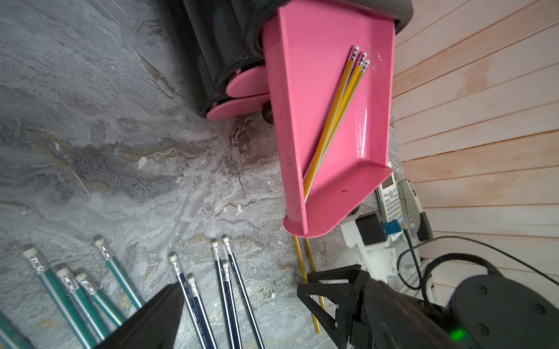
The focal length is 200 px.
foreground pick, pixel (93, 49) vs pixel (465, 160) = pixel (93, 49)
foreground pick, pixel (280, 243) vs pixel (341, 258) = pixel (280, 243)
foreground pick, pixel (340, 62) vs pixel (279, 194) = pixel (340, 62)
